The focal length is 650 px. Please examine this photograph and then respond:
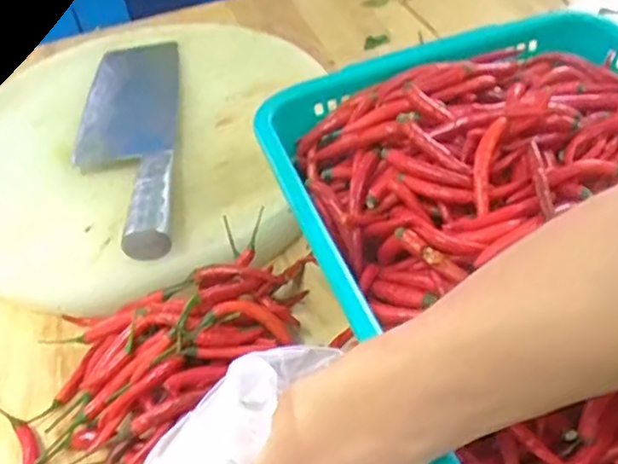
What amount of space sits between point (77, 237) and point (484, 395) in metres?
0.367

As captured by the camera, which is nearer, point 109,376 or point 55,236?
point 109,376

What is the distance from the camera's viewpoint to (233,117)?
59.9 cm

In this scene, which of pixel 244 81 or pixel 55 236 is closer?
pixel 55 236

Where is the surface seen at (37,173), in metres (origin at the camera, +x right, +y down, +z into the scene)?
(-0.235, -0.051, 0.566)

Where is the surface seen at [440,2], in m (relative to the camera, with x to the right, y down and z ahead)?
(0.161, -0.282, 0.801)

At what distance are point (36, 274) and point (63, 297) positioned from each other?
36mm

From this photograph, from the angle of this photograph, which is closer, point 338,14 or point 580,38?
point 580,38

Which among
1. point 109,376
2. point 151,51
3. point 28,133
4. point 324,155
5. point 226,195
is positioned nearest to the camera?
point 109,376

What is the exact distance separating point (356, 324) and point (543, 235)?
116mm

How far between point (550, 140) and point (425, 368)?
23.4 centimetres

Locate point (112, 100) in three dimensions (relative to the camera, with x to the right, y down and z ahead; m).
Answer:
(-0.187, -0.126, 0.624)

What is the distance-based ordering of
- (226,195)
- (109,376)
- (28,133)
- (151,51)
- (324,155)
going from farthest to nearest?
(151,51)
(28,133)
(226,195)
(324,155)
(109,376)

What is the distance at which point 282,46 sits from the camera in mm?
672

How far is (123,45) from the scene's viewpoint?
0.703m

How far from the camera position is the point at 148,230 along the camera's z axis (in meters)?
0.471

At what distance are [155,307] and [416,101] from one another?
22.2 centimetres

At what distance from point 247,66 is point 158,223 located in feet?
0.836

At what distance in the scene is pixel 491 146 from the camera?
398 millimetres

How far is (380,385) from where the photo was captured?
24.7 centimetres

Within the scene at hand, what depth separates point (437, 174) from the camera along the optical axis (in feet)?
1.321

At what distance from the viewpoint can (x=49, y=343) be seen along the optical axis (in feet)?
1.553

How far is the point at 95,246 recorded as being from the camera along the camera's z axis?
50.0 cm
